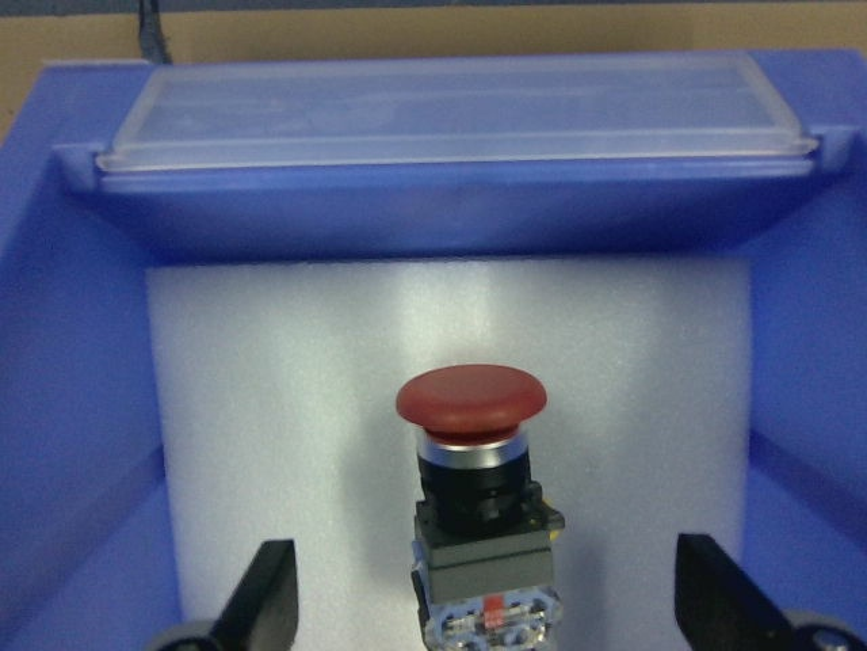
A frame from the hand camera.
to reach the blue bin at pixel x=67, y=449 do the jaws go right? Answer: no
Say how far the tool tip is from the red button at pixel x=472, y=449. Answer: approx. 2.7 cm
